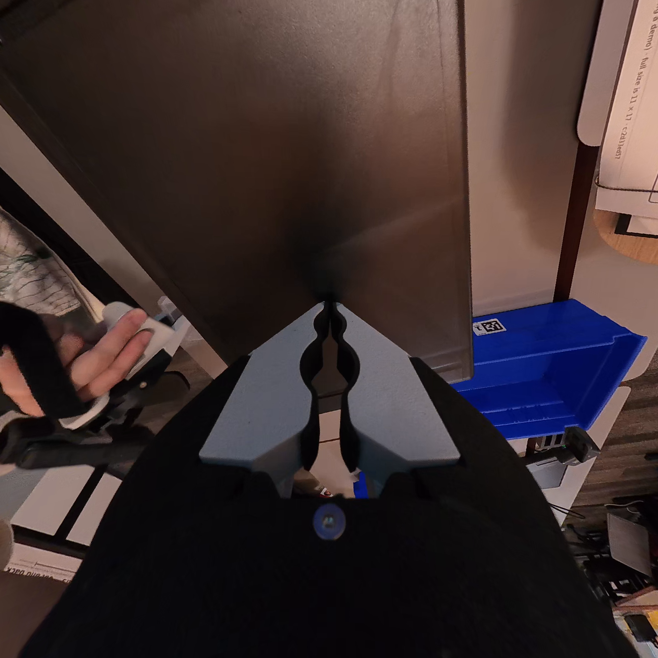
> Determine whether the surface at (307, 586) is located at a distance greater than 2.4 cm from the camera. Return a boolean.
true
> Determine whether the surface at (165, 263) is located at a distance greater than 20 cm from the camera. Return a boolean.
false
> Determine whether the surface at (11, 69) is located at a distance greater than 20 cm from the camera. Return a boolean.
false
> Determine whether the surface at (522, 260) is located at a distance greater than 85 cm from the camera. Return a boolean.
false
